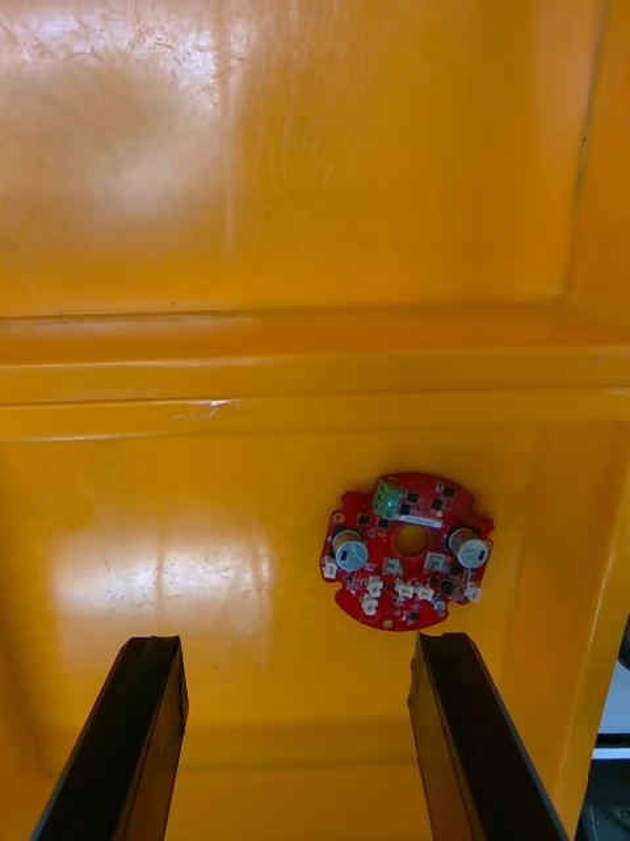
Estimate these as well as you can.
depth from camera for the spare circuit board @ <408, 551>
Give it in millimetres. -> about 280 millimetres
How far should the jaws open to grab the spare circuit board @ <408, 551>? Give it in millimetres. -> about 89 millimetres
